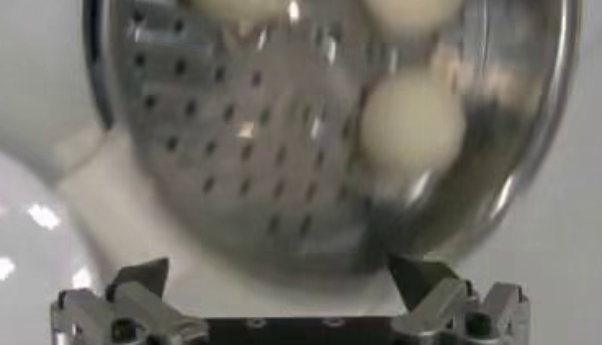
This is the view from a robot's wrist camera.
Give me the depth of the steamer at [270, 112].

34.4 cm.

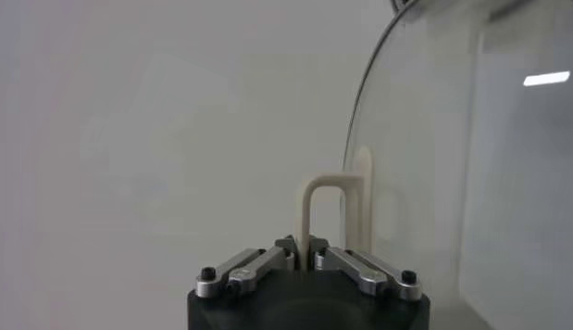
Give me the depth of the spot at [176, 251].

62.3 cm.

